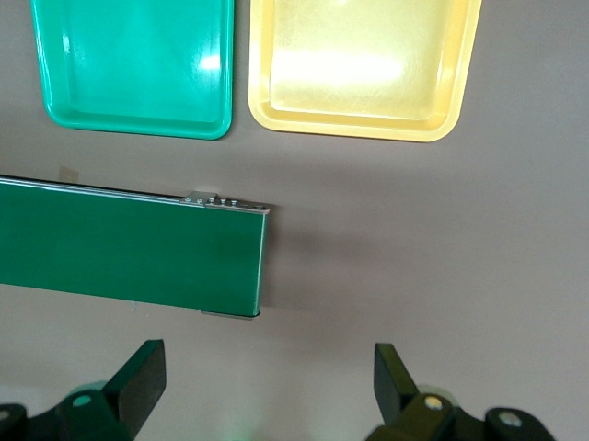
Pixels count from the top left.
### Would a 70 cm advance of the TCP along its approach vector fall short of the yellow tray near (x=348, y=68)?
nope

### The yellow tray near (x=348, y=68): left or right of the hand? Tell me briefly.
Right for the yellow tray near (x=348, y=68).

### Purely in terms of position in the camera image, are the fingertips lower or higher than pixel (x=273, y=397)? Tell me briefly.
The fingertips are higher in the camera image.

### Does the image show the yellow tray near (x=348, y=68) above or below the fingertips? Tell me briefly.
The yellow tray near (x=348, y=68) appears above the fingertips in the image.

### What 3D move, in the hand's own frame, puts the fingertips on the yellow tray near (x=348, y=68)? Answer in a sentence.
It's 8.0 cm to the right, 22.2 cm up and 31.8 cm forward.

